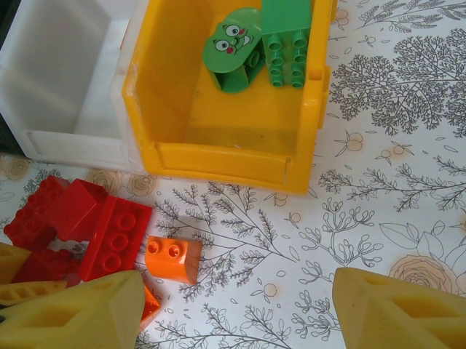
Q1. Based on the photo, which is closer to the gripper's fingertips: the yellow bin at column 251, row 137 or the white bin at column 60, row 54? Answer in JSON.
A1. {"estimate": "yellow bin"}

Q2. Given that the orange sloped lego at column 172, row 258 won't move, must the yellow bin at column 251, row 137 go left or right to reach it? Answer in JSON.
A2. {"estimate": "left"}

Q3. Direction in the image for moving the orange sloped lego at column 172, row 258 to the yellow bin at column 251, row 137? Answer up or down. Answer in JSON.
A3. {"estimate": "up"}

